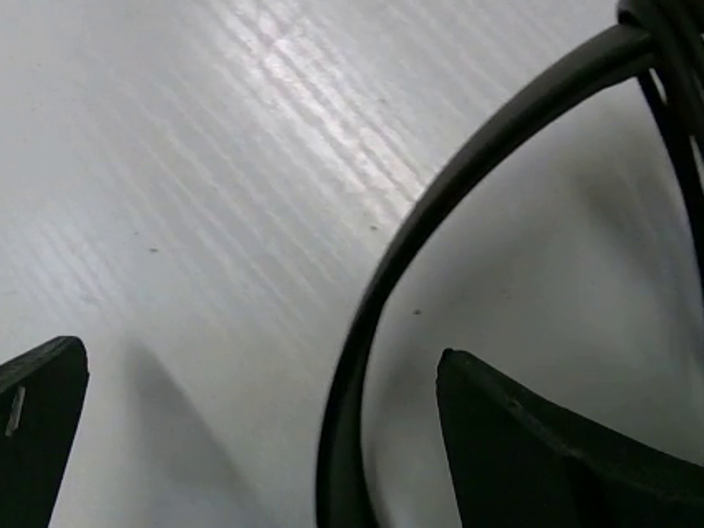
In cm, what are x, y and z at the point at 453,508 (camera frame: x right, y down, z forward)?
(2.5, 6.0, 16.1)

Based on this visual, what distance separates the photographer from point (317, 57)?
16.9 cm

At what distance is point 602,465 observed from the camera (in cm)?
8.3

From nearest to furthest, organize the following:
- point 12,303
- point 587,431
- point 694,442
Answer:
point 587,431 < point 694,442 < point 12,303

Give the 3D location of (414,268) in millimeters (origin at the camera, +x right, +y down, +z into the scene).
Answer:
(15, 1, 164)

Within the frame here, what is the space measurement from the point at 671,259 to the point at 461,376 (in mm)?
62

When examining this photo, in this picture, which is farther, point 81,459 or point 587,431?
point 81,459

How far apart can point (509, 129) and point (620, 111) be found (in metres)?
0.027

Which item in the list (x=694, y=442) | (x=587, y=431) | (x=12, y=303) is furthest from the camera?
(x=12, y=303)

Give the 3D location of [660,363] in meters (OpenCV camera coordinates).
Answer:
(0.071, 0.023, 0.157)

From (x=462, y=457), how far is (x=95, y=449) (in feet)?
0.339

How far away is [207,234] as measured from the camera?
6.72 inches

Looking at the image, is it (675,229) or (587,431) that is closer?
(587,431)

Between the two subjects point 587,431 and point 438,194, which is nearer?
point 587,431

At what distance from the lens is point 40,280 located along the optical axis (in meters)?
0.176

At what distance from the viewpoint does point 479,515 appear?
12.0 centimetres

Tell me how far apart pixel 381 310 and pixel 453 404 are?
33 mm

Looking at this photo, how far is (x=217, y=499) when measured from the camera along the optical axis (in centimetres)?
16.8

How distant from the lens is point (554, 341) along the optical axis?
16.0 centimetres

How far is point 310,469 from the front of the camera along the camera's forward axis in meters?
0.166

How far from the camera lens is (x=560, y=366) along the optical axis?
0.523 ft

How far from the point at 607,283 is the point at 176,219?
109mm
